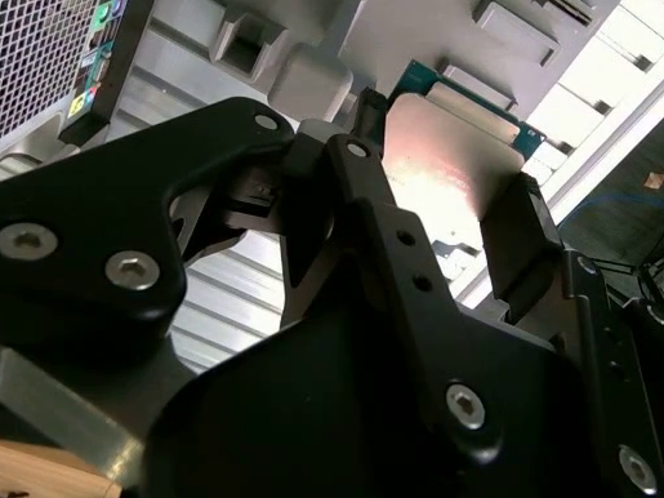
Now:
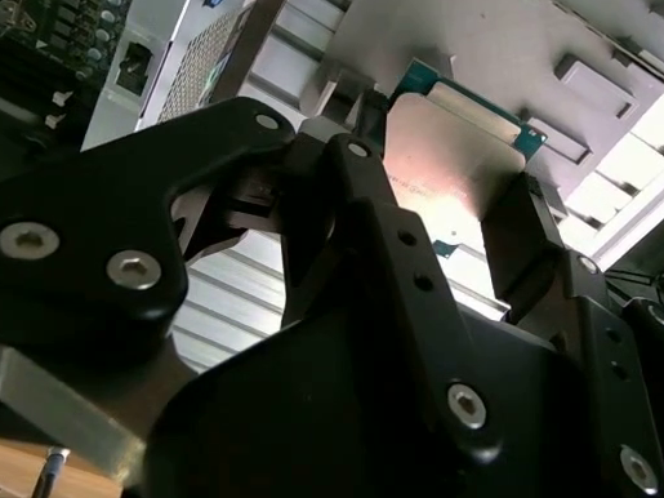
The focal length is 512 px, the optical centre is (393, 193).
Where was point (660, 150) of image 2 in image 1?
[595, 105]
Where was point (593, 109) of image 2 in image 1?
[518, 57]
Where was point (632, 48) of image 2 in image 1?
out of view
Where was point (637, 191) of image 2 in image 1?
[572, 150]
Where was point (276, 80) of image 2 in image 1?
[183, 28]
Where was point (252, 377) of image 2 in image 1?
on the gripper
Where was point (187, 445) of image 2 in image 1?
on the gripper
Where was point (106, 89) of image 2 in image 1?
out of view
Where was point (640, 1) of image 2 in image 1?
out of view
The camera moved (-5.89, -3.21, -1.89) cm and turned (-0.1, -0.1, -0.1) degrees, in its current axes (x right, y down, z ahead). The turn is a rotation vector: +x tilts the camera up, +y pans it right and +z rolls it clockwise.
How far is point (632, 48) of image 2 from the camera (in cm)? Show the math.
Match in image 1: out of view, so can't triangulate
Depth by eye ≈ 32.8 cm
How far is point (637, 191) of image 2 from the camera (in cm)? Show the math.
Match in image 1: (572, 150)
Lens distortion: small
Without the rotation = (572, 150) rotated by (0.1, 0.1, 0.1) degrees = (573, 149)
Disparity in x = 573 - 637 = -64 px
Pixels from centre = 573 - 393 = 180 px
Depth = (focal length * move right - pixels from centre * move ahead) / disparity = (512 * (-5.89) - 180 * (-1.89)) / (-64) = (-3015.68 - (-340.2)) / (-64) = -2675.48 / (-64) = 41.8 cm
